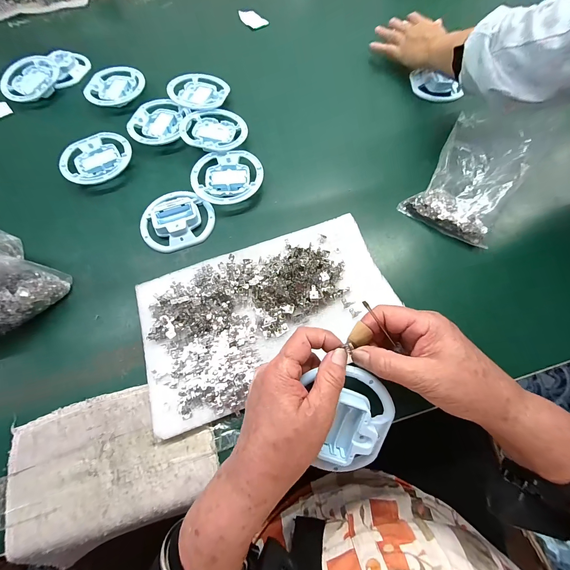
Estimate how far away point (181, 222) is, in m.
0.379
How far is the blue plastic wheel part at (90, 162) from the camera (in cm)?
43.0
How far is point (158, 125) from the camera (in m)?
0.451
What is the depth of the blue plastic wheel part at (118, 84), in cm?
50.6
